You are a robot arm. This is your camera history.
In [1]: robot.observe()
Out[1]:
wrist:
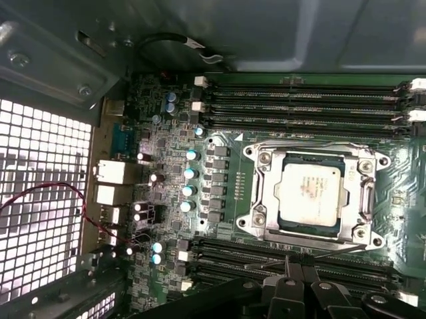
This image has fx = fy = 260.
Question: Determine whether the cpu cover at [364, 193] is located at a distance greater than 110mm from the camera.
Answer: yep

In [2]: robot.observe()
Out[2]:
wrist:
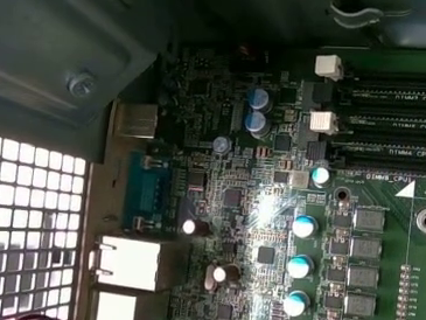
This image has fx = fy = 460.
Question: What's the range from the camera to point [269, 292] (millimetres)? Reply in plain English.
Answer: About 172mm from the camera.

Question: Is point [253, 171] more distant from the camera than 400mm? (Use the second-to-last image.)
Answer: nope

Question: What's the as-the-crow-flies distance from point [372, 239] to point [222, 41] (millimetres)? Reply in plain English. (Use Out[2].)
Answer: My estimate is 94mm.

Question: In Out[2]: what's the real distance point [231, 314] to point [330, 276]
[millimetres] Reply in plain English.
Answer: Roughly 42mm.

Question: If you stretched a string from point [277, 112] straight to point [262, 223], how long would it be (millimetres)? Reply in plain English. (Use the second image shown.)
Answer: The distance is about 44mm.

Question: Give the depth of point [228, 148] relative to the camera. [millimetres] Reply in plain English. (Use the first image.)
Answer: That's 209mm.

